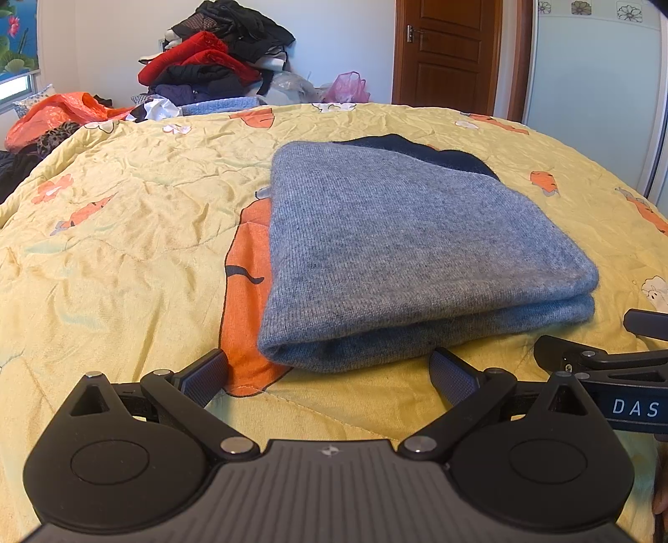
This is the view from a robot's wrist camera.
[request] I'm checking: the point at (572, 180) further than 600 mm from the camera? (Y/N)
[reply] N
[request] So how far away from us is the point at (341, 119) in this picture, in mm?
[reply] 529 mm
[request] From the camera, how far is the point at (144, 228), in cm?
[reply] 24 cm
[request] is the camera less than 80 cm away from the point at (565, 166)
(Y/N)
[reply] Y
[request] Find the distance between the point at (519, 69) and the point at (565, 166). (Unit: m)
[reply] 1.05 m
